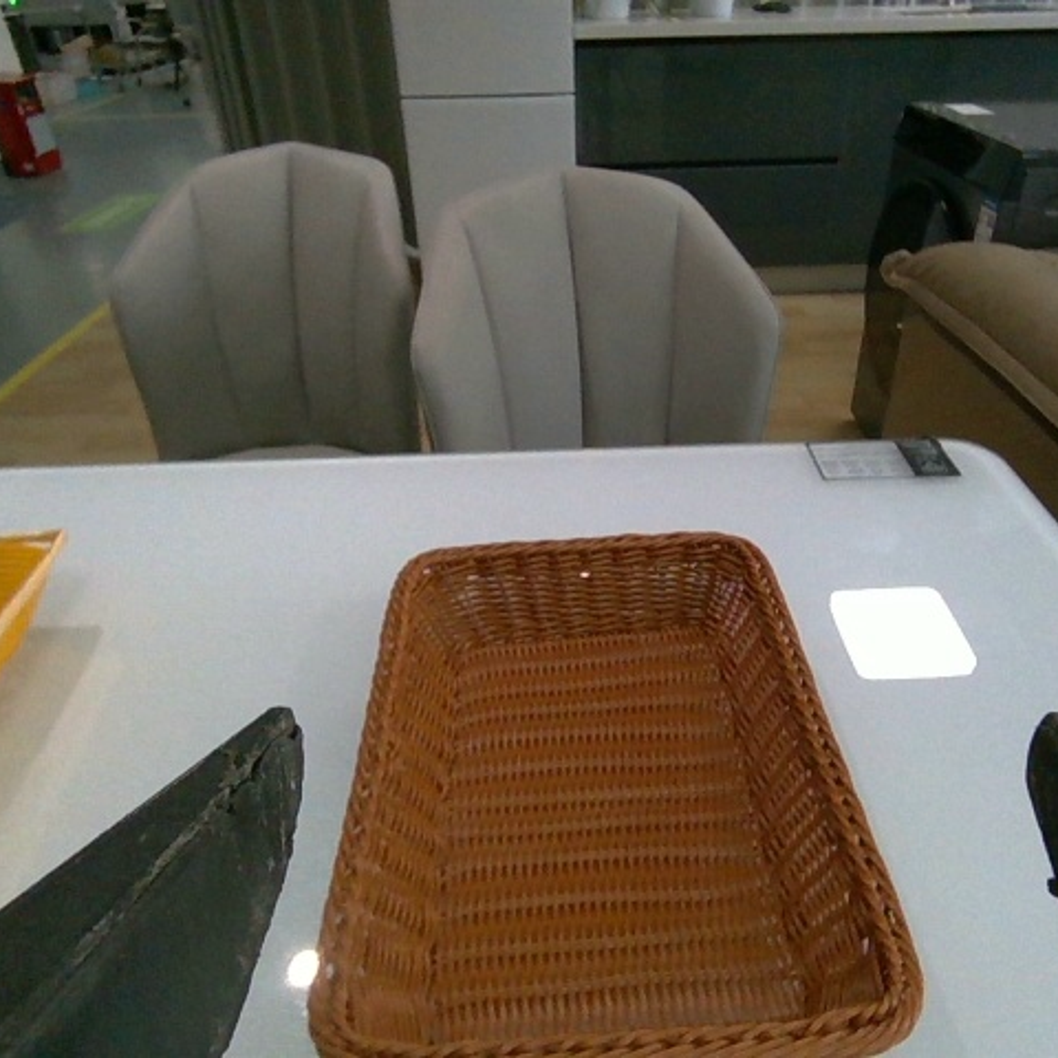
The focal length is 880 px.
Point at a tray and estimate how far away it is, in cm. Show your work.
Position in the image: (605, 847)
Edge pixels: (351, 795), (854, 795)
Size in the image = 854 − 351 = 503 px
Physical size ≈ 24.3 cm
Depth = focal length × physical size / size in the image = 880 × 24.3 / 503 = 42.5 cm
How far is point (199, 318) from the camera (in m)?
1.373
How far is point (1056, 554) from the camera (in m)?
0.721
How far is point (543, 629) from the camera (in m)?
0.605
